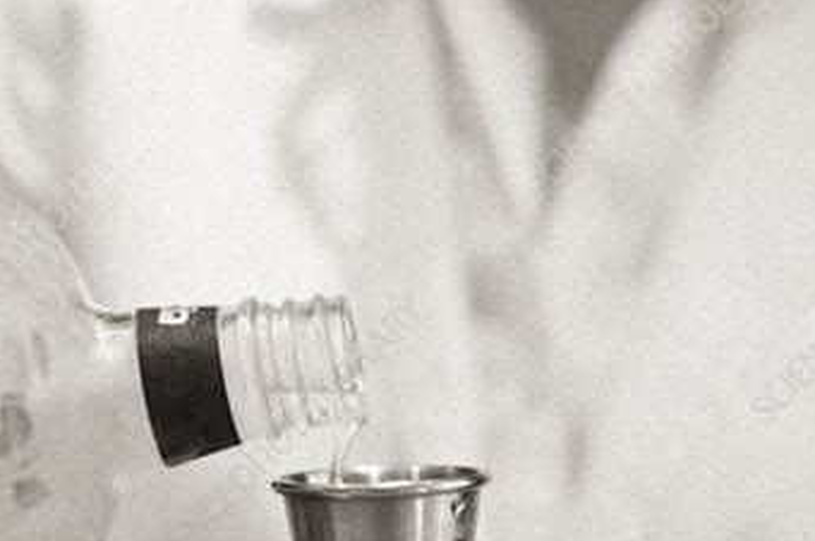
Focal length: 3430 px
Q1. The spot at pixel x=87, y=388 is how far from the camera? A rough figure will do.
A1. 77 centimetres.

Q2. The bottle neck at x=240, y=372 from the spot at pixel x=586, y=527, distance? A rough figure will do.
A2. 37 centimetres.

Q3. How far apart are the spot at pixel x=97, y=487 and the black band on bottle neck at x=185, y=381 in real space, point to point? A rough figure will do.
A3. 7 centimetres.

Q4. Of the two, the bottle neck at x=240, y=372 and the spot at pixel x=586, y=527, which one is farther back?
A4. The spot at pixel x=586, y=527.

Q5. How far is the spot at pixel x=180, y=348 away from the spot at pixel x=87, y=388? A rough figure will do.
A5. 6 centimetres.

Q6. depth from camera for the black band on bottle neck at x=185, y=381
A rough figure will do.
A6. 72 centimetres.

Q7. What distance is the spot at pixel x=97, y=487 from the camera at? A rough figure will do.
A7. 78 centimetres.

